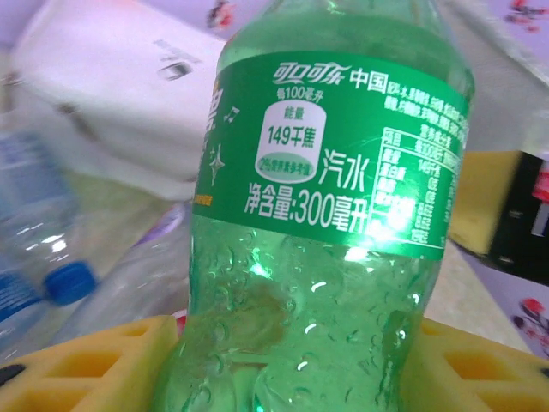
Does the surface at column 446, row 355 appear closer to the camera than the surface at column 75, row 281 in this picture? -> yep
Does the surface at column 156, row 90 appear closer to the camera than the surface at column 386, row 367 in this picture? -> nope
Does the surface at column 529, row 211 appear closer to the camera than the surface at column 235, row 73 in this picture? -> nope
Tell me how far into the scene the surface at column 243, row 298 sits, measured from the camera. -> Its depth is about 6.3 centimetres.
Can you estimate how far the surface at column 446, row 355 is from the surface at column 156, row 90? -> Around 33.2 centimetres.
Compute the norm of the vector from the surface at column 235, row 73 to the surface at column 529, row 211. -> Estimated: 17.9 centimetres.
